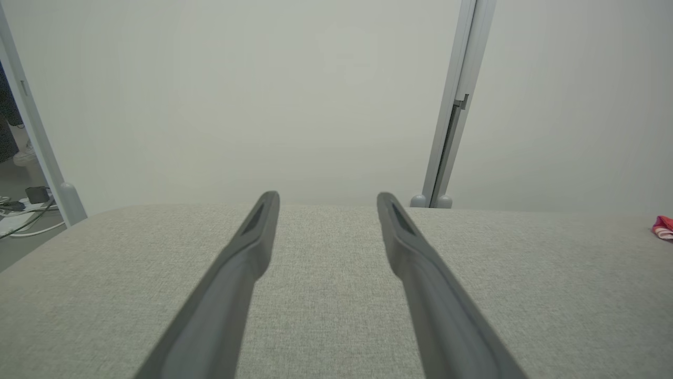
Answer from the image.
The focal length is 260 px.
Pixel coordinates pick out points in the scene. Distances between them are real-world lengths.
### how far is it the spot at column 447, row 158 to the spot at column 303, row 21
47 cm

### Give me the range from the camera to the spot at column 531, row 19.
53 cm

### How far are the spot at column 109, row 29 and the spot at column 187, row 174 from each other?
36 cm

